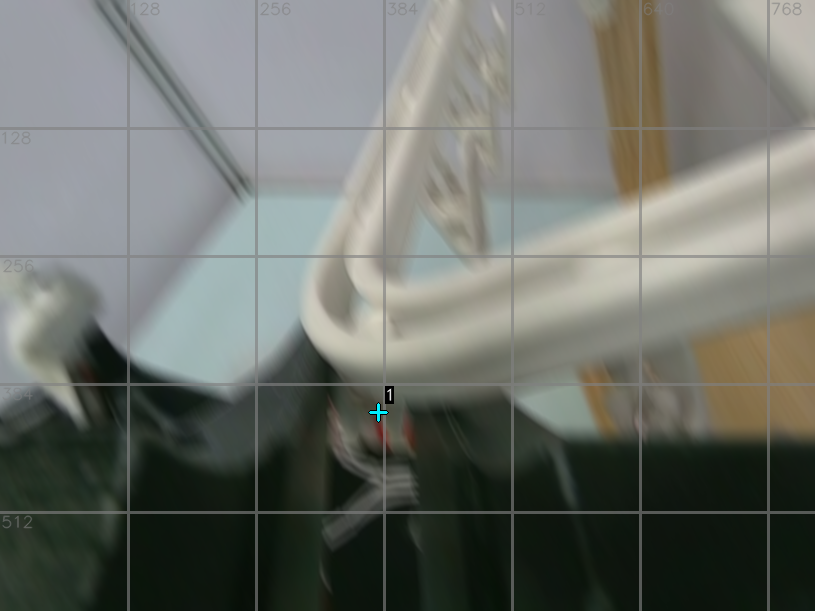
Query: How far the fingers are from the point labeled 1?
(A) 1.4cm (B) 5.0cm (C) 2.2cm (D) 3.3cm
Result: D
